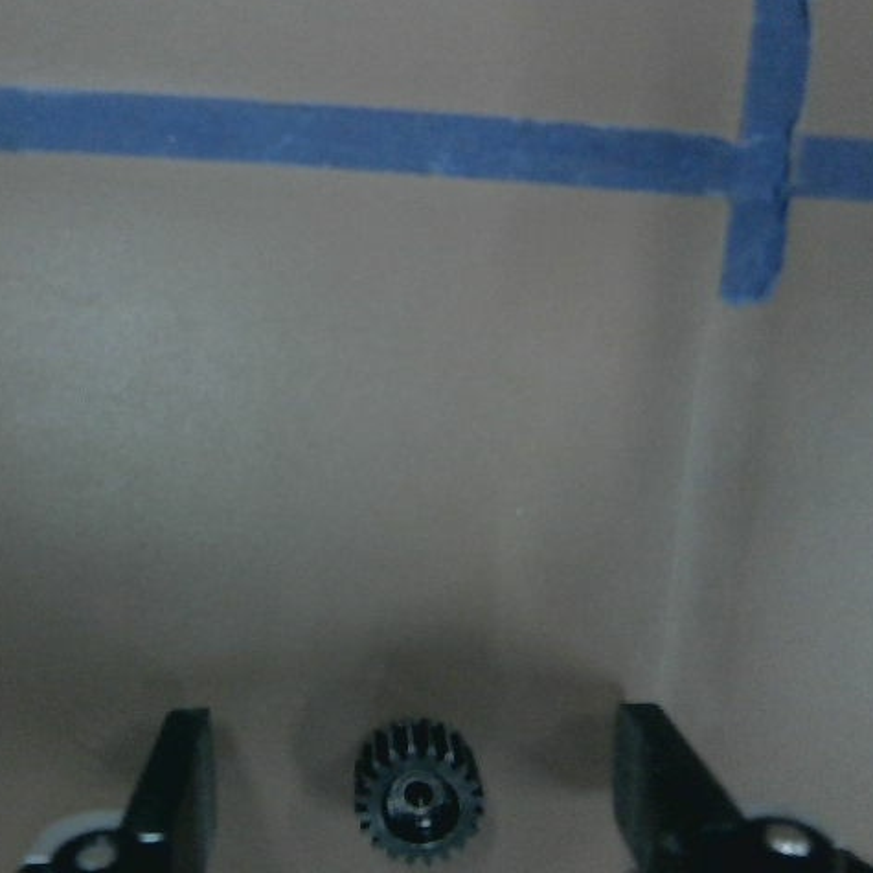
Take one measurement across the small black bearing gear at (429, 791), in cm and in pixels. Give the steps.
Actual size: about 2.2 cm
Opposite edges: (355, 791), (482, 791)
Size in the image = 482 - 355 = 127 px
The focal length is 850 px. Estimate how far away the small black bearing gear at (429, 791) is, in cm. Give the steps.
Depth = focal length * actual size / size in the image = 850 * 2.2 / 127 = 14.7 cm
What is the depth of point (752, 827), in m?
0.109
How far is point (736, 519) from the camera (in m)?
0.146
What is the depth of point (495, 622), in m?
0.149
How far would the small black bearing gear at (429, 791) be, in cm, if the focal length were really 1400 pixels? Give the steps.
Depth = focal length * actual size / size in the image = 1400 * 2.2 / 127 = 24.3 cm
